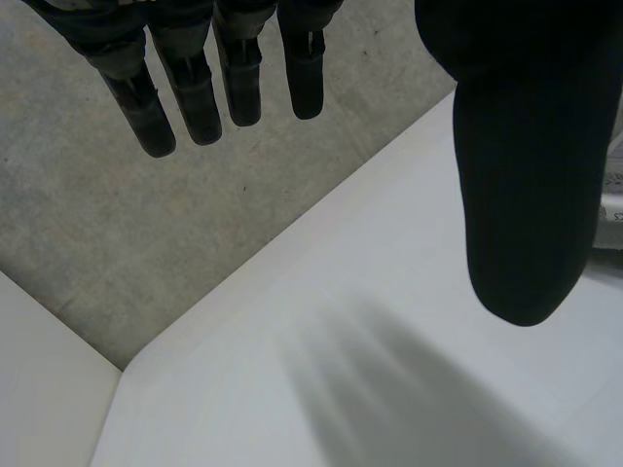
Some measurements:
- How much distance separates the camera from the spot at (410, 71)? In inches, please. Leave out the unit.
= 27.0
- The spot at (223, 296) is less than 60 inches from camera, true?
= Yep
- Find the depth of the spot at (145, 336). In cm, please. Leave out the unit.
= 65.0
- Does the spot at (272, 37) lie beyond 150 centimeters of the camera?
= Nope
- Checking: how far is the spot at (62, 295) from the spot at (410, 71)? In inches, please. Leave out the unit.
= 27.5
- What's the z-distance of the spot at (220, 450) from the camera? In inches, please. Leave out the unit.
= 12.2
